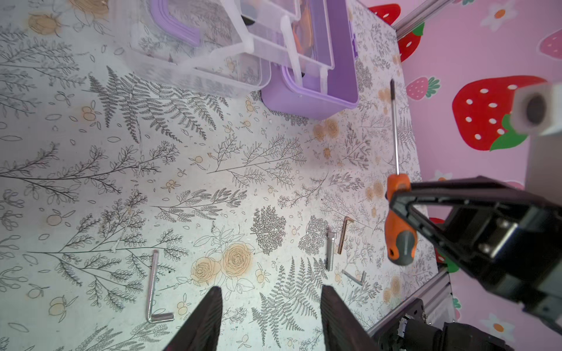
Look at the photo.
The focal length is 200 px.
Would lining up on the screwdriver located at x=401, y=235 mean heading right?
Yes

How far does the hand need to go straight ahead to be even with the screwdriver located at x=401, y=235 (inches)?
About 3.0 inches

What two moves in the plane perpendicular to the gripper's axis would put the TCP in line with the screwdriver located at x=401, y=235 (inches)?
4.7 inches to the right / 1.2 inches down

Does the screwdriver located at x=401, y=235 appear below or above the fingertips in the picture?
Above

